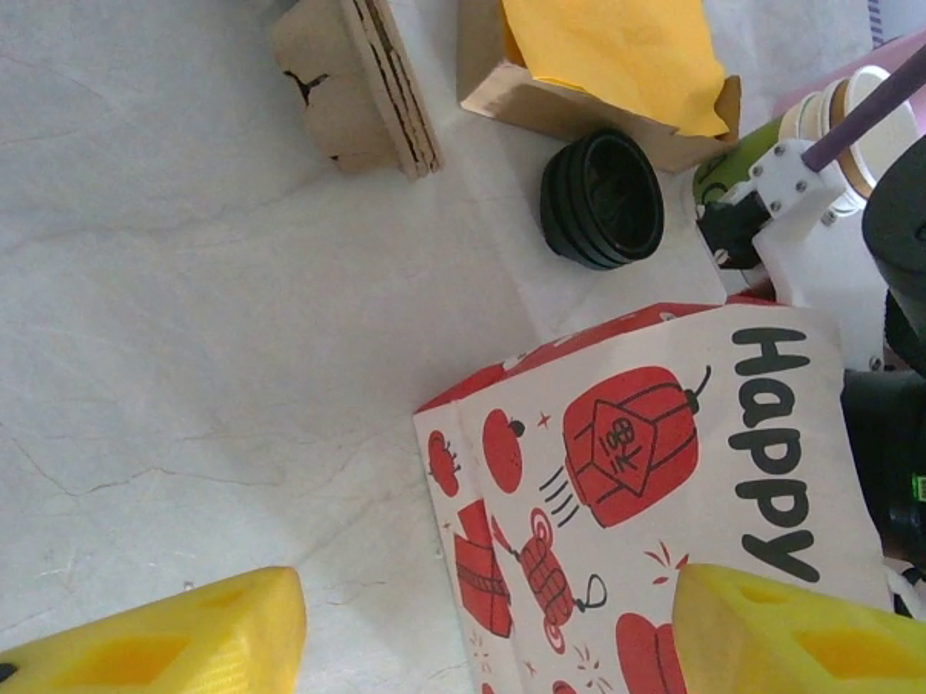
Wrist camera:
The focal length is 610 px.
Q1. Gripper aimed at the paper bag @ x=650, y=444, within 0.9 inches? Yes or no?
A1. no

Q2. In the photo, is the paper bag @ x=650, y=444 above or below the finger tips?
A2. above

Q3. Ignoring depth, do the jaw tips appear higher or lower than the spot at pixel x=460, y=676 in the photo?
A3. higher

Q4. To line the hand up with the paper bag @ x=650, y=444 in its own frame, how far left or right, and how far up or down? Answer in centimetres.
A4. 4.9 right and 2.6 down

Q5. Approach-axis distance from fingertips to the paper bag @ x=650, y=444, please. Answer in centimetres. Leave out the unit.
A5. 8.3

